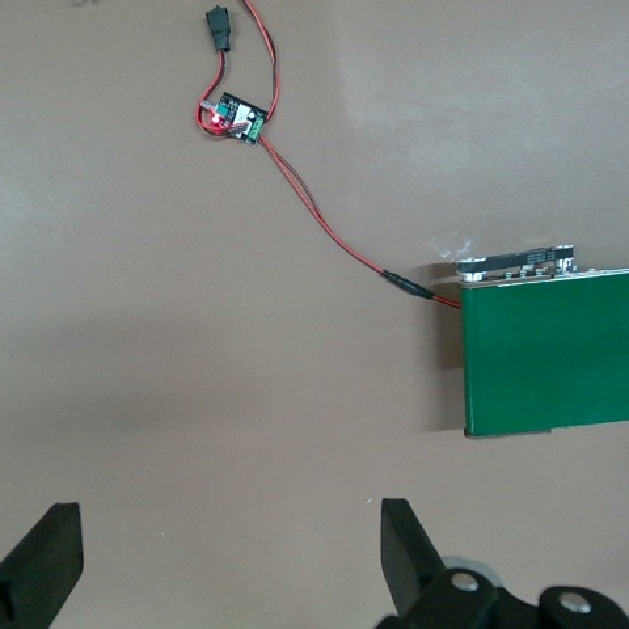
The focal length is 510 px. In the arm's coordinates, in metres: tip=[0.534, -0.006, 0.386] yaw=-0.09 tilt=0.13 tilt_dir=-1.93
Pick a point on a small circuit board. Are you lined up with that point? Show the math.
Small circuit board: pixel (233, 110)
Spot straight below the gripper: (268, 301)
Gap right in the image ≈ -0.031 m
Gap up in the image ≈ 0.194 m
Image right, in the arm's axes = (cos(yaw), sin(yaw)) = (cos(-0.09), sin(-0.09)) = (0.996, -0.090)
Image up, in the arm's axes = (-sin(yaw), cos(yaw)) = (0.090, 0.996)
Move = gap right × image right + gap up × image up = -0.031 × (0.996, -0.090) + 0.194 × (0.090, 0.996) = (-0.013, 0.196) m
Target = tip + move = (0.534, -0.006) + (-0.013, 0.196) = (0.521, 0.190) m
Length of the move = √((-0.013)² + 0.196²) = 0.196 m
Lined up (within 0.02 m)? 0.196 ≥ 0.02, so no
